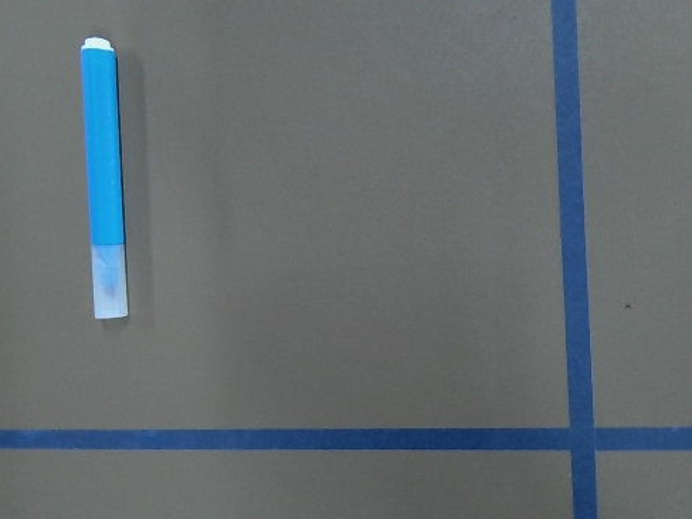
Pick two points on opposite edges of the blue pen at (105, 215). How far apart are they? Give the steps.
True size ≈ 13.4 cm
Edge pixels: (97, 37), (111, 317)
Apparent size = √((111 − 97)² + (317 − 37)²) = 280 px
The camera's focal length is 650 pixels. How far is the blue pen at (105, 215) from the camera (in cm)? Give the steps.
Depth = focal length × true size ÷ apparent size = 650 × 13.4 ÷ 280 = 31.1 cm
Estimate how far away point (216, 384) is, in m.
0.316
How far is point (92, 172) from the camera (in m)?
0.311
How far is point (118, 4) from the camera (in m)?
0.321
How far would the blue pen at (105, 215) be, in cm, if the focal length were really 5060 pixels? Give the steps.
Depth = focal length × true size ÷ apparent size = 5060 × 13.4 ÷ 280 = 242.2 cm
